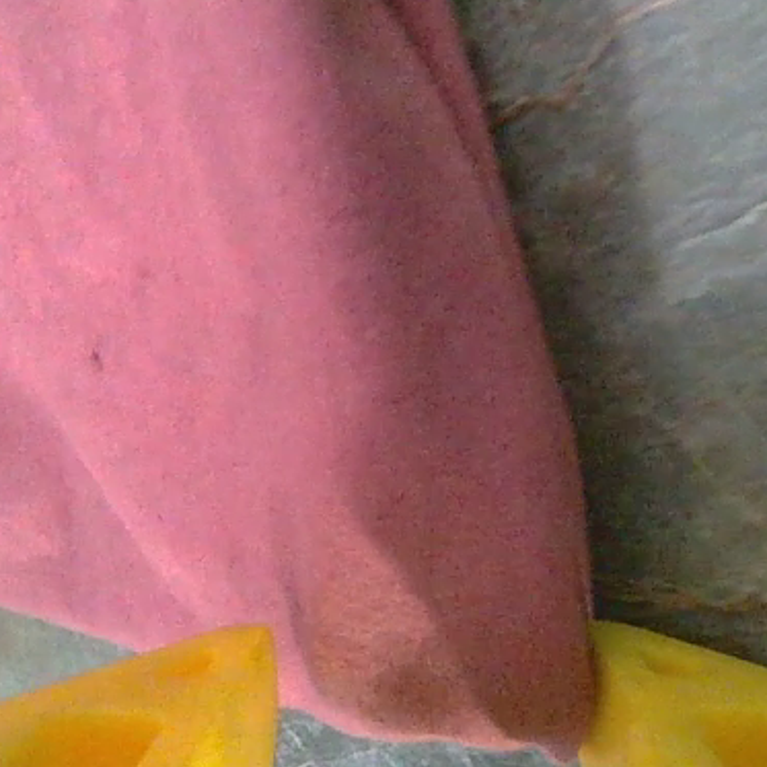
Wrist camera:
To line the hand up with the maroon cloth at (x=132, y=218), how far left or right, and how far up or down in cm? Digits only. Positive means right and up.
(-4.1, 4.0)
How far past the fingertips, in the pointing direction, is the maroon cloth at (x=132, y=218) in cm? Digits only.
4.2
